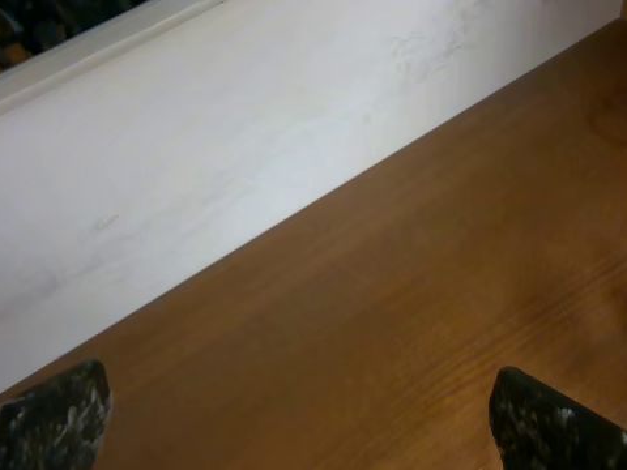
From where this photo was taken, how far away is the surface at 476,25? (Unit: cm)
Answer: The surface at 476,25 sits about 75.1 cm away.
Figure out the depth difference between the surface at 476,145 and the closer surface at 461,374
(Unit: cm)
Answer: 27.5 cm.
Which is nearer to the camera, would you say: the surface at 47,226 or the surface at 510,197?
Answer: The surface at 47,226 is closer to the camera.
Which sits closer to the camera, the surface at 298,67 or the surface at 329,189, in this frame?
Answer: It's the surface at 298,67.
